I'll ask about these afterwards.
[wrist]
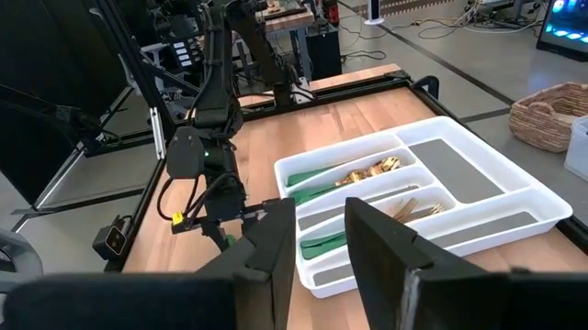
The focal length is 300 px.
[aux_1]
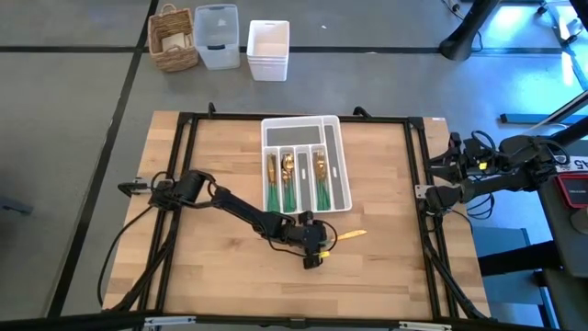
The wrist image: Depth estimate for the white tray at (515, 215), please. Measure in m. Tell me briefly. Maybe 0.46 metres.
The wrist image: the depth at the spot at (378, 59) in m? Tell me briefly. It's about 3.40 metres away.
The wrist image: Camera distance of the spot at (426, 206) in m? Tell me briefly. About 0.51 metres.
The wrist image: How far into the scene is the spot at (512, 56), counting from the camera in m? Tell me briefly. The spot at (512, 56) sits about 2.78 metres away.
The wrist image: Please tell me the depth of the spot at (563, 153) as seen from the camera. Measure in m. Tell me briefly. It's roughly 1.69 metres from the lens.
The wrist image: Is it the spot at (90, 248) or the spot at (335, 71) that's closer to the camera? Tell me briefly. Closer: the spot at (90, 248)
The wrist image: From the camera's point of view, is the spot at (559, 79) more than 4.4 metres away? no
